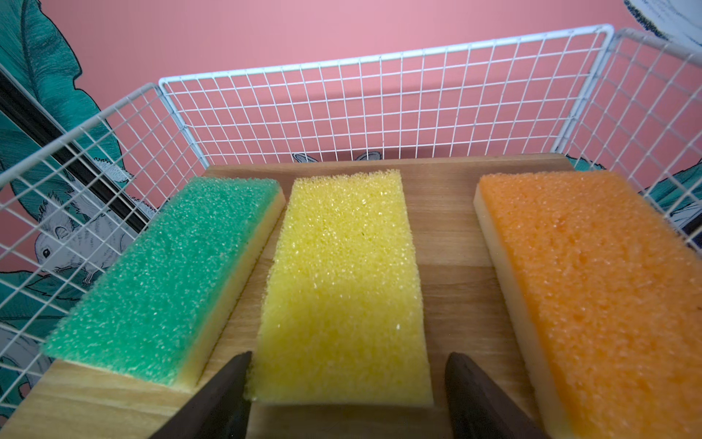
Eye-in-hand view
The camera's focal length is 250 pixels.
How much should the claw move across and up or down to aim at the yellow sponge near (600, 275)? (in millimetres) Roughly is fine. Reply in plain English.

The alignment correction needed for the yellow sponge near (600, 275) in the gripper's own frame is 100 mm right and 29 mm up.

How much does the wrist need to advance for the fingertips to be even with the yellow sponge near (600, 275)? (in millimetres) Roughly is fine. Reply in plain English.

The approach-axis offset between the TCP and the yellow sponge near (600, 275) is 15 mm.

